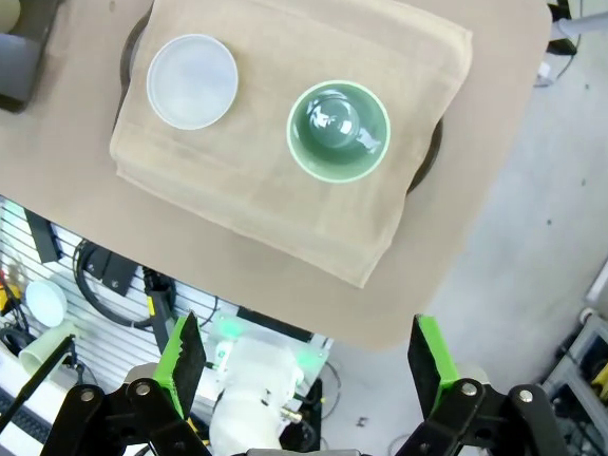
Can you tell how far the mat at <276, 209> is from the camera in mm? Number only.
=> 495
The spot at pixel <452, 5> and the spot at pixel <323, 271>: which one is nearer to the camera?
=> spot at pixel <452, 5>
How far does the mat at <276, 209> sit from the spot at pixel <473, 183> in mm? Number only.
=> 269
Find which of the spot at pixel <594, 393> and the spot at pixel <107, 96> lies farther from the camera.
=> spot at pixel <594, 393>
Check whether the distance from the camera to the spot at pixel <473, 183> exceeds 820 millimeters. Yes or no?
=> no
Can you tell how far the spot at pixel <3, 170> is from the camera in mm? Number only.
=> 521
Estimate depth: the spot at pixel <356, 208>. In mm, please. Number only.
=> 487
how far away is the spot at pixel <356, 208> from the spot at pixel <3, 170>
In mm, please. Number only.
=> 600
